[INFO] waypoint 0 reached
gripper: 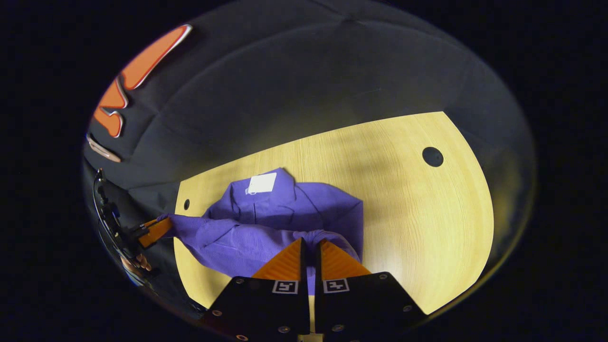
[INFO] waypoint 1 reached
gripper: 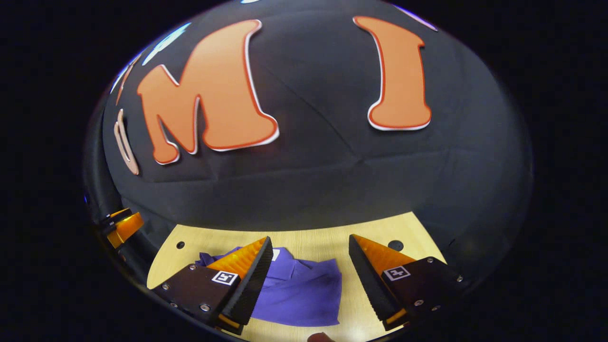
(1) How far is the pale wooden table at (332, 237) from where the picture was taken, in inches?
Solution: 18.9 in
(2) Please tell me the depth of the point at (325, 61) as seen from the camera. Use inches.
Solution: 6.6 in
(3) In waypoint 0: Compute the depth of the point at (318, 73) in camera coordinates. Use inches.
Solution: 6.9 in
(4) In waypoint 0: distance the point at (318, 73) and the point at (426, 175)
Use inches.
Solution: 12.0 in
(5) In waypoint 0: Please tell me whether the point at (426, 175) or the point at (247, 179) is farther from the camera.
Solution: The point at (247, 179)
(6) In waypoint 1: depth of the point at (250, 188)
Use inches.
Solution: 13.6 in
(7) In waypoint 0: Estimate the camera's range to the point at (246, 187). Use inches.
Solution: 15.4 in
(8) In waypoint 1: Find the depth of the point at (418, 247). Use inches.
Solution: 13.6 in
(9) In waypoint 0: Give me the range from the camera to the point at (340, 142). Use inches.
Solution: 14.3 in
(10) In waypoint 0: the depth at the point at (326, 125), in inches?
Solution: 13.4 in
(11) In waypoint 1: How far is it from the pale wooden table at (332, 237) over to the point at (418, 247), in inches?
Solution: 12.4 in
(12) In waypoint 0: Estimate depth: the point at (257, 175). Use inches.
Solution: 15.5 in
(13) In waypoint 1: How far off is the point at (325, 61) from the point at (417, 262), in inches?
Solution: 11.0 in
